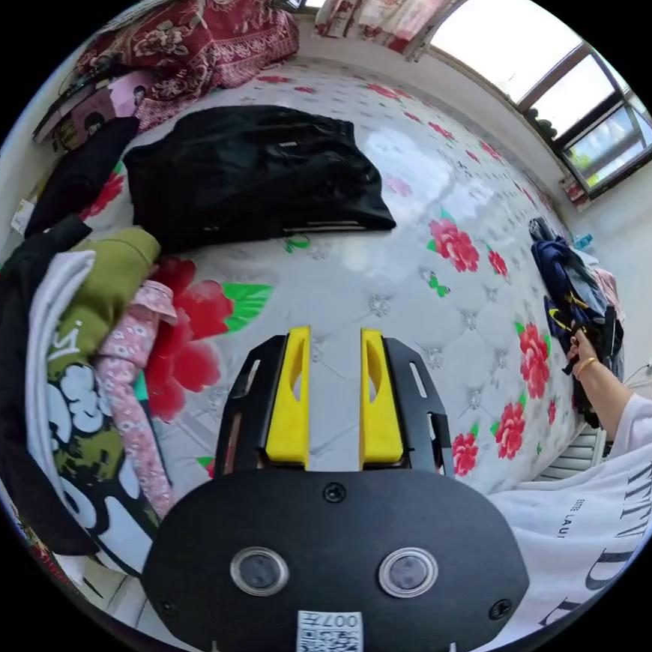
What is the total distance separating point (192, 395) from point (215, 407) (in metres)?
0.03

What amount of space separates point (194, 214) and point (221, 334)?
137 millimetres

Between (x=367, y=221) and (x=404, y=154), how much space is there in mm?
350

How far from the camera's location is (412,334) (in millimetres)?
277

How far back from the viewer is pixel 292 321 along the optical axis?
243 mm

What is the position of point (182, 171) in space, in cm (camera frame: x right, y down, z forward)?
(-16.3, -17.0, 16.6)

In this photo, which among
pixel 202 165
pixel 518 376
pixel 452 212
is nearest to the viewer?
pixel 202 165

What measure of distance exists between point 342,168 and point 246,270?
179 mm

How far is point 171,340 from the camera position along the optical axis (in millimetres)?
204

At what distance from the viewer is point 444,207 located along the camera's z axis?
0.39 meters

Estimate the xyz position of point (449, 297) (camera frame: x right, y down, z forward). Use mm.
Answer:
(205, -48, 313)

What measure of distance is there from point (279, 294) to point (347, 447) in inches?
7.79

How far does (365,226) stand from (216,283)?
0.22 m

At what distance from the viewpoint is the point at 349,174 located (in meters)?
0.24

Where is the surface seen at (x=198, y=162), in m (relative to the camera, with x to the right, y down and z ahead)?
(-0.146, -0.182, 0.169)

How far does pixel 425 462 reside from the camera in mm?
55

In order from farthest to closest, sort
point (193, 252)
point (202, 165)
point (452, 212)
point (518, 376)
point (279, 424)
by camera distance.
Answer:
1. point (452, 212)
2. point (518, 376)
3. point (193, 252)
4. point (202, 165)
5. point (279, 424)

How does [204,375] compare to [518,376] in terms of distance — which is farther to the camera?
[518,376]

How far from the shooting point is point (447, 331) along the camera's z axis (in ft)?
0.97

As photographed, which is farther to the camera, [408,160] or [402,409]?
[408,160]

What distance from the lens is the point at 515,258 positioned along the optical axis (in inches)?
16.66

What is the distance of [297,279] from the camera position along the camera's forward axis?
257 mm

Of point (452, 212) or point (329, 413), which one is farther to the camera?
point (452, 212)
